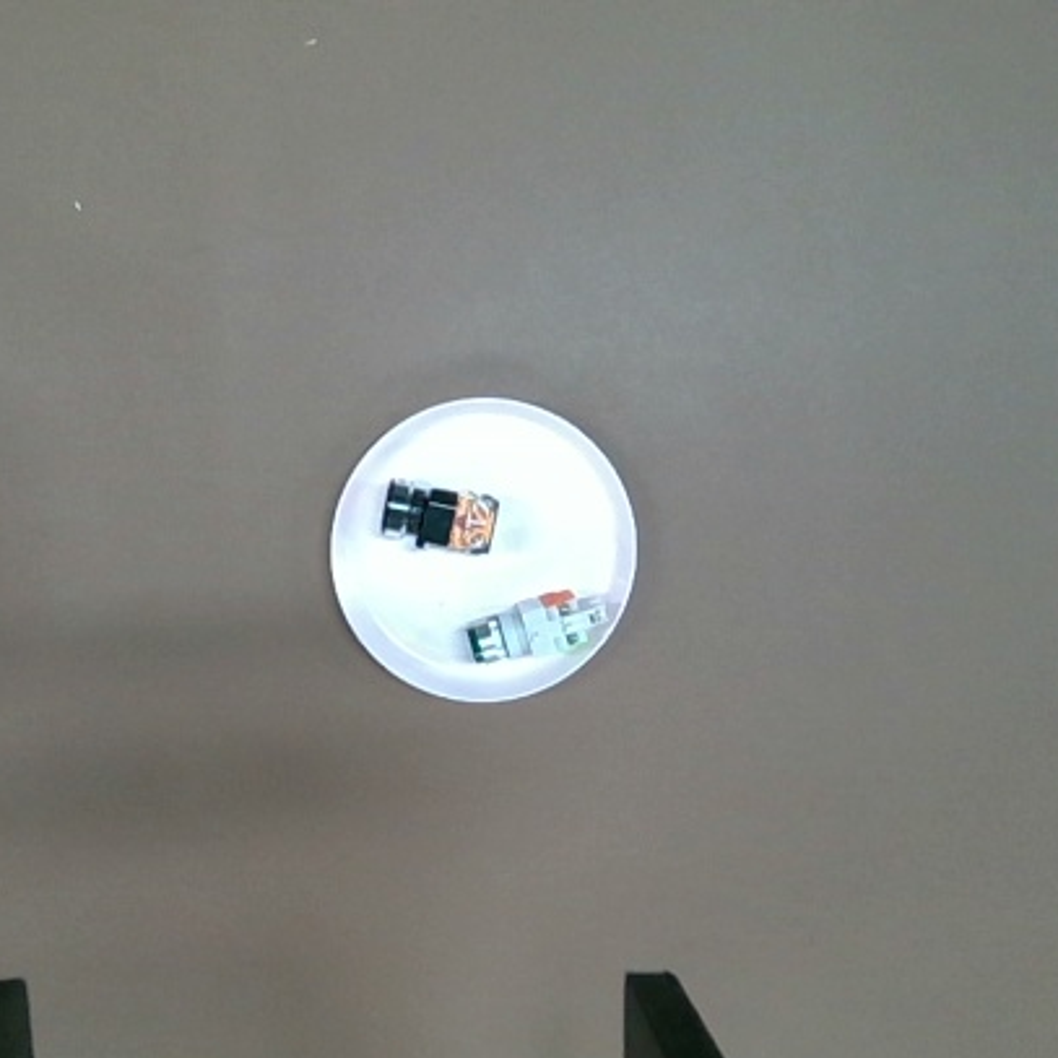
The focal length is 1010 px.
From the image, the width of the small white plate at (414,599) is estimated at 18.6 centimetres.
